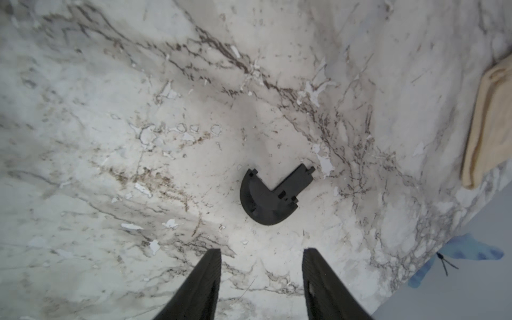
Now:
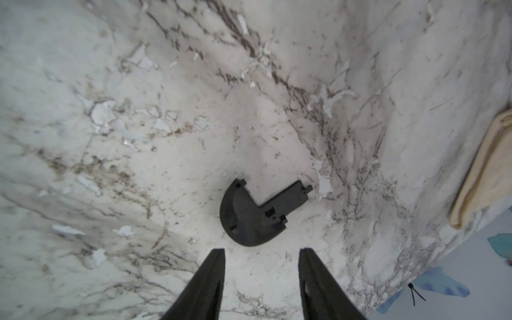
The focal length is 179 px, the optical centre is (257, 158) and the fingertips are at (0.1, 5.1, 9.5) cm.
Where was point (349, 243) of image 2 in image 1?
[361, 216]
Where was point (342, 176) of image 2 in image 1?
[340, 154]
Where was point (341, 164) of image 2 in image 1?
[337, 144]
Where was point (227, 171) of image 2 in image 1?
[240, 164]
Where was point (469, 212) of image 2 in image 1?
[479, 171]
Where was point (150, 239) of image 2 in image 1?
[190, 228]
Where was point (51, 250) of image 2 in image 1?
[122, 243]
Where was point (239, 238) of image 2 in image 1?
[260, 220]
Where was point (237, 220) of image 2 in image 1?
[256, 205]
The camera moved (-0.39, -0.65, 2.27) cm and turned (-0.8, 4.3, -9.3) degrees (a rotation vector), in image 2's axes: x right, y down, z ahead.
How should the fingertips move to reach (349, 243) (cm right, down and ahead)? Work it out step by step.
In image 1: (361, 216)
Lens distortion: small, but non-square pixels can throw off triangulation
Depth by eye: about 16.8 cm
Right of the camera: about 8.6 cm
Down from the camera: about 7.4 cm
Offset = (right, down, depth) - fingertips = (8.6, 7.4, 16.8) - (0.1, 5.1, 9.5) = (8.5, 2.3, 7.3) cm
Between the fingers? no
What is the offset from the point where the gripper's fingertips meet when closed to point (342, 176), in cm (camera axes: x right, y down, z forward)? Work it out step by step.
In image 1: (340, 154)
Lens distortion: small
With the camera's turn undone = (340, 154) rotated by (0.8, -4.3, 9.3) degrees = (324, 164)
Shift in x = 324 - 342 = -18 px
Pixels from centre = 324 - 257 = 67 px
Depth = (focal length * move right - pixels from centre * move ahead) / shift = (179 * (-0.39) - 67 * 2.27) / (-18) = (-69.81 - 152.09) / (-18) = -221.9 / (-18) = 12.3 cm
Right of the camera = (x - centre x) * depth / focal length = (342 - 257) * 12.3 / 179 = 5.8 cm
Down from the camera = (y - centre y) * depth / focal length = (176 - 158) * 12.3 / 179 = 1.2 cm
Offset = (right, down, depth) - fingertips = (5.8, 1.2, 12.3) - (0.1, 5.1, 9.5) = (5.7, -3.9, 2.8) cm
Between the fingers? no
